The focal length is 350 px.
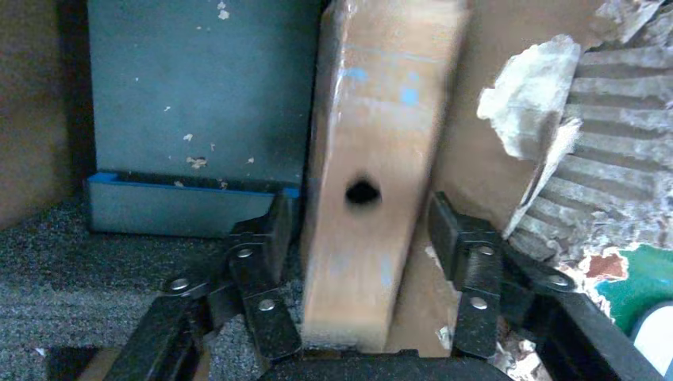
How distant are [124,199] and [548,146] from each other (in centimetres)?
31.4

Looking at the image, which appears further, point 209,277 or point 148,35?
point 148,35

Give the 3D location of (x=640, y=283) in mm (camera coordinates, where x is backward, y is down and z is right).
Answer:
(-1148, 299, 1009)

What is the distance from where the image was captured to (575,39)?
109 millimetres

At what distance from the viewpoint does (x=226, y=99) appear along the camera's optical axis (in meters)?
0.31

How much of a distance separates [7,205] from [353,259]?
293 millimetres

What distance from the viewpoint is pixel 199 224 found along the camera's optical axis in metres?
0.31

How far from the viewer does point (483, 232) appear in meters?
0.12

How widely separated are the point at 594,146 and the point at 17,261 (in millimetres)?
345

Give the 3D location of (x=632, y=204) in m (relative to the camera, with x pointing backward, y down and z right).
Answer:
(-0.096, 0.003, 0.082)

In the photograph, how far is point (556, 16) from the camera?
113 mm

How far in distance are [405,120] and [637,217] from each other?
0.09 meters

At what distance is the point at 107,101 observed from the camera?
0.30 metres

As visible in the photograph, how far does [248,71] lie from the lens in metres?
0.31

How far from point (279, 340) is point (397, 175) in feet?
0.35

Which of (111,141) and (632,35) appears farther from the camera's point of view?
(111,141)

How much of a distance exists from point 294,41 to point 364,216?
0.20 metres

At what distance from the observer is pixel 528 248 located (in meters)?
0.12

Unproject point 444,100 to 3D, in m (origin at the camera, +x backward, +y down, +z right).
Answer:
(-0.157, -0.043, 0.048)

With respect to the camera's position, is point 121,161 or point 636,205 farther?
point 121,161

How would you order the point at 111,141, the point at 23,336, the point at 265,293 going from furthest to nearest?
1. the point at 111,141
2. the point at 23,336
3. the point at 265,293

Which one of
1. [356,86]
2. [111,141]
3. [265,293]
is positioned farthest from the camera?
[111,141]

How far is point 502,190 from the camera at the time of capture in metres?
0.13
